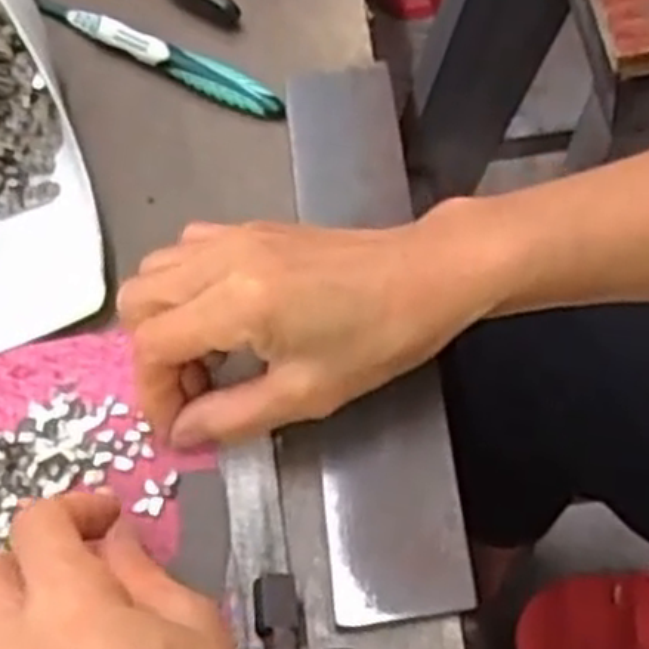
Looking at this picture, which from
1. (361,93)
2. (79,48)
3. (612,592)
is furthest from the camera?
(612,592)

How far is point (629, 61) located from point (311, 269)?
0.25m

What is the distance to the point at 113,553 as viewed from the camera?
0.36 meters

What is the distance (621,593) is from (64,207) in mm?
733

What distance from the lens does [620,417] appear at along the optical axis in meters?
0.60

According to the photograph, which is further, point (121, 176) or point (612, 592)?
point (612, 592)

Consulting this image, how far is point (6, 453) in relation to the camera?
16.19 inches

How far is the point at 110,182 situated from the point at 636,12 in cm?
27.8

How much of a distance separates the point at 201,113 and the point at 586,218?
0.20 m

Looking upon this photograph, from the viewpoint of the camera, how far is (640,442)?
601 millimetres

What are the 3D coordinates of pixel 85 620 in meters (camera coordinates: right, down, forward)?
(-0.067, 0.082, 0.301)

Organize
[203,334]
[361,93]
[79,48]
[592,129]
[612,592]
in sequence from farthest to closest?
1. [612,592]
2. [592,129]
3. [79,48]
4. [361,93]
5. [203,334]

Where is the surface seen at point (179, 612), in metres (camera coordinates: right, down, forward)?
(-0.044, 0.087, 0.327)

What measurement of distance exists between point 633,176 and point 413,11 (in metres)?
1.11

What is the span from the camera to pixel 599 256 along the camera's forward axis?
1.234ft

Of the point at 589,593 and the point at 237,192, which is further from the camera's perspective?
the point at 589,593

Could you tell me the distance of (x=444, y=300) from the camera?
37.1 centimetres

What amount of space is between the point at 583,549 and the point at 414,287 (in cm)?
72.3

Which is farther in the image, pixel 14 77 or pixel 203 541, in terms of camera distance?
pixel 14 77

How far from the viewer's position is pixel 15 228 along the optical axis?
1.519 ft

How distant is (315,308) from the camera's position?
1.182 ft

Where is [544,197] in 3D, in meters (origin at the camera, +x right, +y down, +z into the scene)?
(0.081, -0.047, 0.387)

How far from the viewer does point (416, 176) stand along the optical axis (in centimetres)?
110.5
